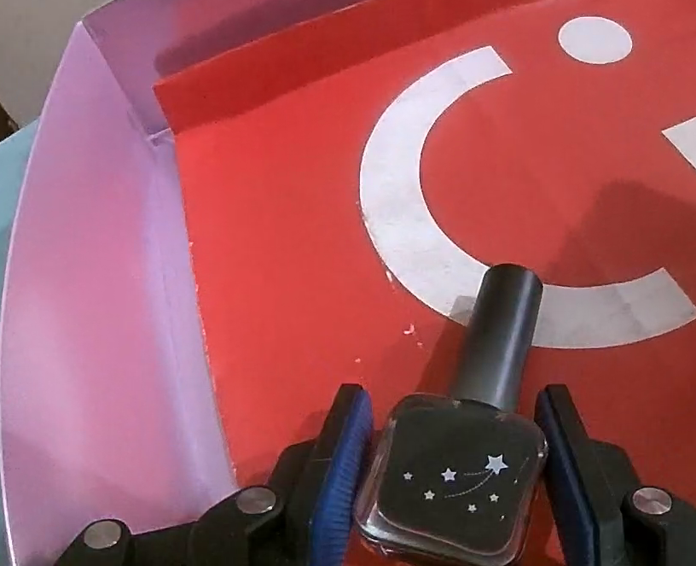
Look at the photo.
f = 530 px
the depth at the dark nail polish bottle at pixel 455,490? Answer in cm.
9.5 centimetres
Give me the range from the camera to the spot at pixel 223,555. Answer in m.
0.069 metres
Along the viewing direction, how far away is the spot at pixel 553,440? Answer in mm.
95 millimetres
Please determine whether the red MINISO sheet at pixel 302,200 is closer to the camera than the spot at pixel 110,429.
no
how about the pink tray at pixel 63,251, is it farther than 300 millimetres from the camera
no
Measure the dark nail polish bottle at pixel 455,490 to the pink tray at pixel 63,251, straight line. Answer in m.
0.108 metres
